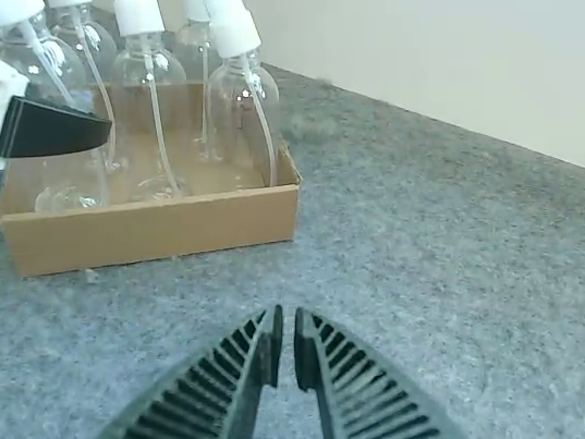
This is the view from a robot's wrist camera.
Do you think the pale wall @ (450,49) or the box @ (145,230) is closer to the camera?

the box

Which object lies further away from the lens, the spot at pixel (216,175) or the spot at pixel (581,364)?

the spot at pixel (216,175)

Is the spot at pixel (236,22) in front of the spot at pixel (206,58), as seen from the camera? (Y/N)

Y

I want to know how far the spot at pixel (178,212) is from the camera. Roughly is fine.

approx. 10 in

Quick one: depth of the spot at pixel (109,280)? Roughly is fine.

approx. 11 in

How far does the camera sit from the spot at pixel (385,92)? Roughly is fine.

approx. 18 in

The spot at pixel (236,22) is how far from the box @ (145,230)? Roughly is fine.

approx. 5 in

